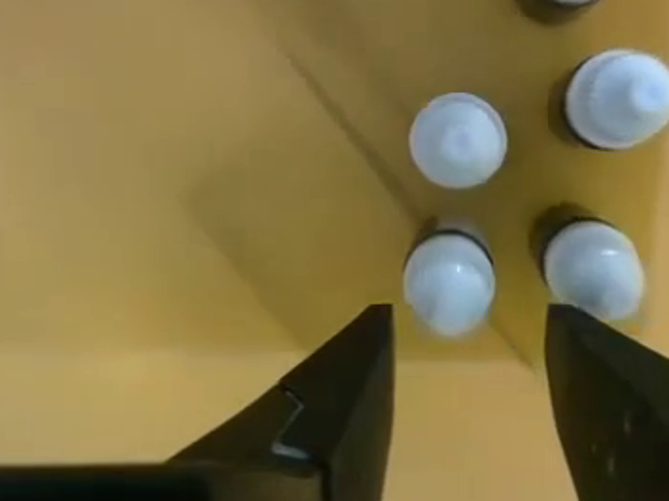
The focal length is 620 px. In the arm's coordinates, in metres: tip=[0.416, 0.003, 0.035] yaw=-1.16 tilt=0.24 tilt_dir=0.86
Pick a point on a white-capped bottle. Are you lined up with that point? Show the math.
White-capped bottle: pixel (450, 265)
Where the gripper would land: (483, 333)
Error right in the picture: about -0.006 m
Error up in the picture: about 0.012 m
Picture right, in the arm's axes = (cos(yaw), sin(yaw)) = (cos(-1.16), sin(-1.16)) = (0.399, -0.917)
Picture up, in the arm's axes = (-sin(yaw), cos(yaw)) = (0.917, 0.399)
Move = error right * picture right + error up * picture up = -0.006 * (0.399, -0.917) + 0.012 * (0.917, 0.399) = (0.009, 0.010) m
New position = tip + move = (0.416, 0.003) + (0.009, 0.010) = (0.425, 0.013) m
Distance to move = sqrt(0.009^2 + 0.010^2) = 0.013 m
Lined up (within 0.02 m)? 0.013 < 0.02, so yes
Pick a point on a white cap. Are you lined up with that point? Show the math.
White cap: pixel (622, 93)
Where the gripper would land: (483, 333)
Error right in the picture: about 0.023 m
Error up in the picture: about 0.042 m
Picture right, in the arm's axes = (cos(yaw), sin(yaw)) = (cos(-1.16), sin(-1.16)) = (0.399, -0.917)
Picture up, in the arm's axes = (-sin(yaw), cos(yaw)) = (0.917, 0.399)
Move = error right * picture right + error up * picture up = 0.023 * (0.399, -0.917) + 0.042 * (0.917, 0.399) = (0.048, -0.004) m
New position = tip + move = (0.416, 0.003) + (0.048, -0.004) = (0.464, -0.001) m
Distance to move = sqrt(0.048^2 + (-0.004)^2) = 0.048 m
Lined up (within 0.02 m)? 0.048 >= 0.02, so no
